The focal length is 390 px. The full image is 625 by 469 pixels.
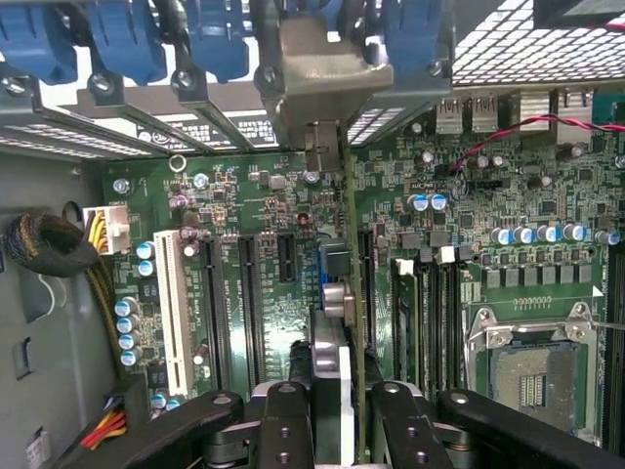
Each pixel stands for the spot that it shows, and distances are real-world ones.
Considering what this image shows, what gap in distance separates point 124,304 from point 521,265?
8.52 inches

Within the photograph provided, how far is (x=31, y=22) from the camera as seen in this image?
7.8cm

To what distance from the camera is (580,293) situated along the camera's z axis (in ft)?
0.708

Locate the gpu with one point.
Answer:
[338,293]

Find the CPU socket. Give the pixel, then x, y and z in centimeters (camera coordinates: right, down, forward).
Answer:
(532, 376), at (12.7, 7.9, 21.9)

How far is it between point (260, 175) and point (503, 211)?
13.4 cm

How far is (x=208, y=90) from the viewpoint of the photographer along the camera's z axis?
0.314 feet

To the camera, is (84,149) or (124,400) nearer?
(84,149)

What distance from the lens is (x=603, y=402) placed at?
223mm

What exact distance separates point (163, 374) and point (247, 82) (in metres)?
0.173

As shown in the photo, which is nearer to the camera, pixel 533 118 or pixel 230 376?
pixel 533 118

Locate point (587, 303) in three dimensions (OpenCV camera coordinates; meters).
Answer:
(0.157, 0.037, 0.217)

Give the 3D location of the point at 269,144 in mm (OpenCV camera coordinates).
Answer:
(-21, -46, 187)

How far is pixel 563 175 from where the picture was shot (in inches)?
8.21

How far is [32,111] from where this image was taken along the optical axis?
0.094 meters

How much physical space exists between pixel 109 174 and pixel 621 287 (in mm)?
287

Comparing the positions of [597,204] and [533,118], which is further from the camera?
[597,204]

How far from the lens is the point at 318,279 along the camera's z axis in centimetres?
20.9

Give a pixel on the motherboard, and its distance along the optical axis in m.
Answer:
[244,195], 0.204 m

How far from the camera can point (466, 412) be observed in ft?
0.319
